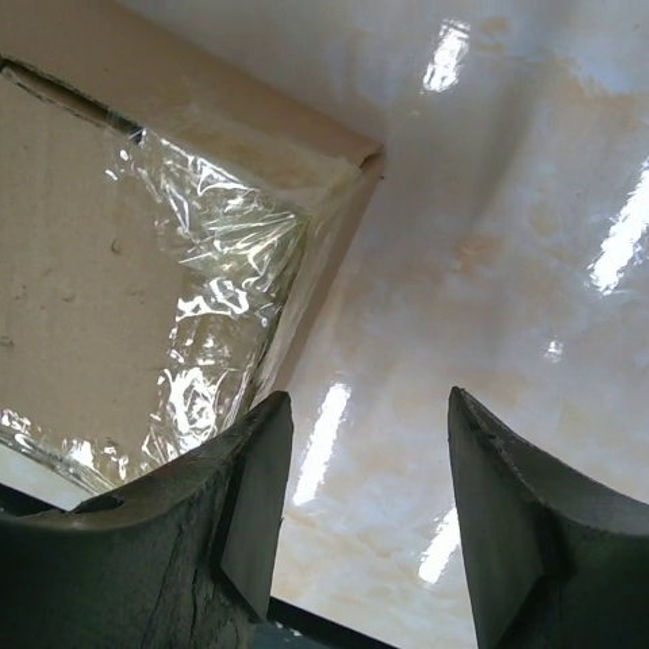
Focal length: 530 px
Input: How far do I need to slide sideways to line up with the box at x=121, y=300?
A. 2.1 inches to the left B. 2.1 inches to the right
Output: A. 2.1 inches to the left
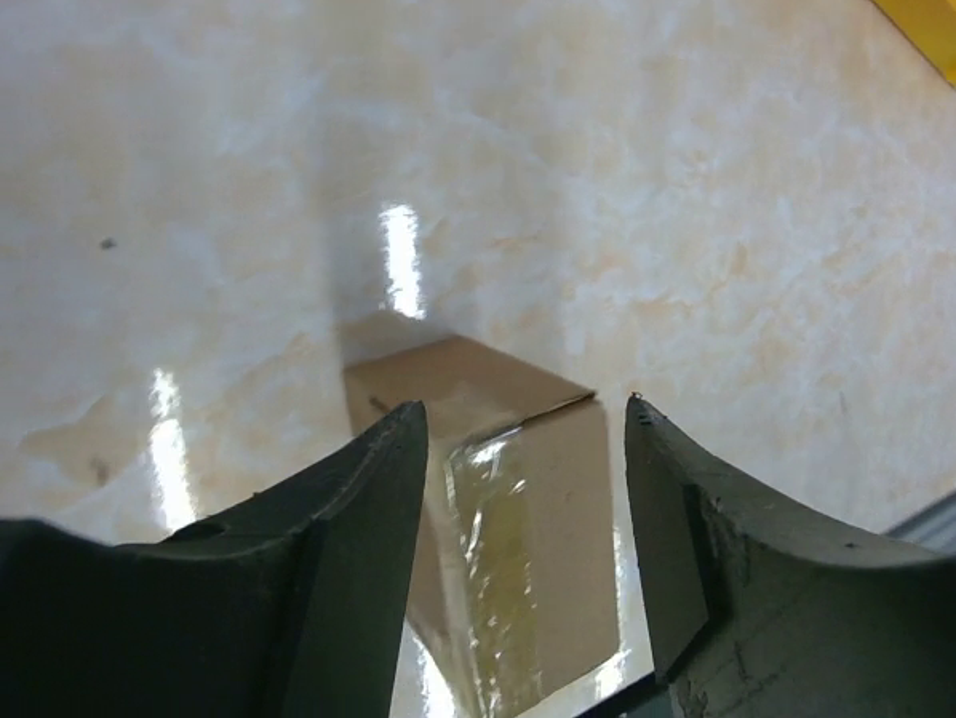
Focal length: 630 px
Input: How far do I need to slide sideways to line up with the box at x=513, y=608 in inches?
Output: 0.1 inches to the left
